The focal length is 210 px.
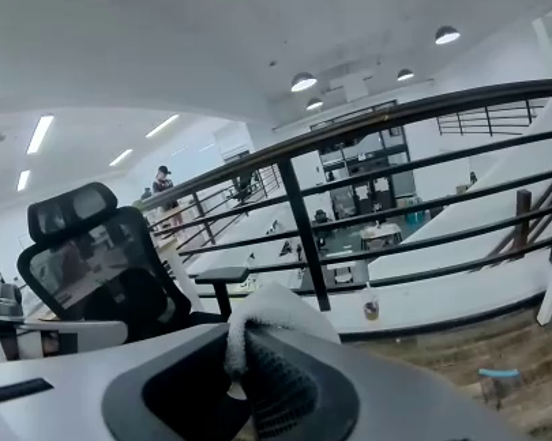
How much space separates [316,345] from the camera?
80mm

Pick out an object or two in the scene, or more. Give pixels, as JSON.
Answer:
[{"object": "cloth", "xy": [270, 312]}]

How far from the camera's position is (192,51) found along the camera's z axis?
7.619ft

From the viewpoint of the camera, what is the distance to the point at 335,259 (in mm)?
993

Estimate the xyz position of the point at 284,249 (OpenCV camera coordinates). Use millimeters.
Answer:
(208, 718, 5055)

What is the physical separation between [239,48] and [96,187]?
3601 mm

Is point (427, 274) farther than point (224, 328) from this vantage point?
Yes

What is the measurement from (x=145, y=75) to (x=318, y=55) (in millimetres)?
3750

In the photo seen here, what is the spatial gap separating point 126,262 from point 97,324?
67.0 centimetres

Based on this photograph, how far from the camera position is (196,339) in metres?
0.076

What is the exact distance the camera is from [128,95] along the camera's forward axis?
1.703 metres

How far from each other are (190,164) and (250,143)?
5.756ft

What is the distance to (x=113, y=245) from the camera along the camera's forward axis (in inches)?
25.23

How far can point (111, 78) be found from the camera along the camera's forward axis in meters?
1.433

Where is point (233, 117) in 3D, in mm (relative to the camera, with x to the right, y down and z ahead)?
(-837, -2190, 4041)

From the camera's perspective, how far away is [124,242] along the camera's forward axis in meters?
0.680

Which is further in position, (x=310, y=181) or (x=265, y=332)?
(x=310, y=181)

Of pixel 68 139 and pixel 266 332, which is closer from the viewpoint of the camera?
pixel 266 332
